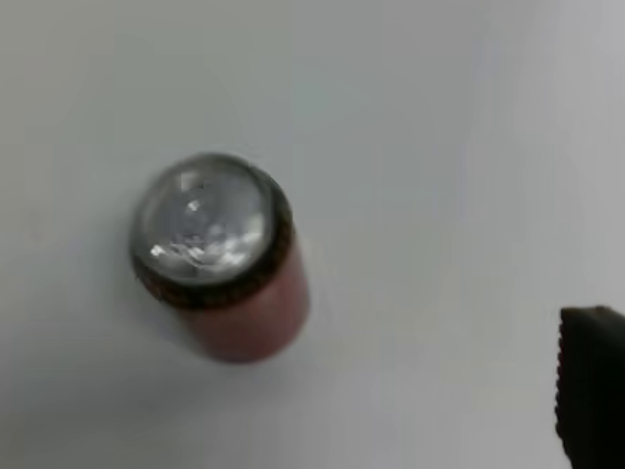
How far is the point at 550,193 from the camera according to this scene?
39.0 cm

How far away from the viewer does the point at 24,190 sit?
41.5cm

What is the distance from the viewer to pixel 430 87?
1.383ft

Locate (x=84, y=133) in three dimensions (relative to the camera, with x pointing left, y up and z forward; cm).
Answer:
(11.7, 5.2, 42.7)

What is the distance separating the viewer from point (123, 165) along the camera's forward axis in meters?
0.417

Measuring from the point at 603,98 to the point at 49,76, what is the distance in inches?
11.13

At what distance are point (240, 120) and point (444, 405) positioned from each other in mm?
172

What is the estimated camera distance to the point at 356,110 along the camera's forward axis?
419mm

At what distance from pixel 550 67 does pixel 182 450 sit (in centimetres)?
25.3

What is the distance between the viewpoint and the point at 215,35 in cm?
44.7

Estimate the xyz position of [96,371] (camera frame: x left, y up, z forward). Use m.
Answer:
(0.095, -0.061, 0.371)

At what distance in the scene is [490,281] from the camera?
1.225 feet

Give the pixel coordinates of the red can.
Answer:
[218, 254]

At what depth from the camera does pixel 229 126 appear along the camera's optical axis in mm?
421

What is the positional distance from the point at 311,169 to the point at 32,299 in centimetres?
14.4
